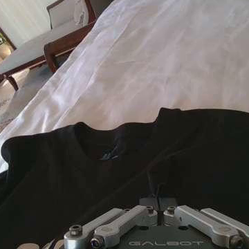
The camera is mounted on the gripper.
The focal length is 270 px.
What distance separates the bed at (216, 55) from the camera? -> 45.1 centimeters, roughly.
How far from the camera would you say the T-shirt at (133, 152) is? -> Close to 35.5 centimeters.
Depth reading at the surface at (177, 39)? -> The camera is 58.7 centimeters from the surface at (177, 39).
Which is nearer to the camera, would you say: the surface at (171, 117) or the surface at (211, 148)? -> The surface at (211, 148) is nearer.
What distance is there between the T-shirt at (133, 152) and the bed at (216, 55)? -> About 23.1 centimeters.
